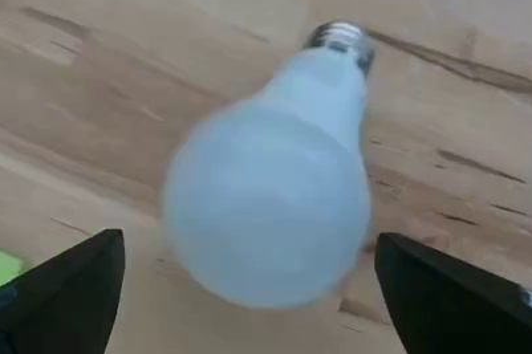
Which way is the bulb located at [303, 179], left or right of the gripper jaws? The answer is right.
